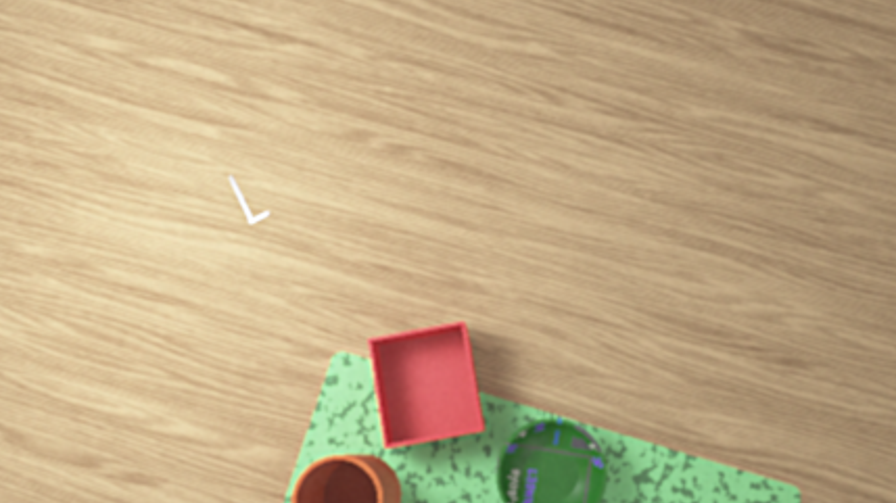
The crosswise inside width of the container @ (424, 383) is 76 mm.
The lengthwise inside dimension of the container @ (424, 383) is 86 mm.
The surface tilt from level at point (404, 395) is 0°.
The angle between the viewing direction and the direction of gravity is 12°.
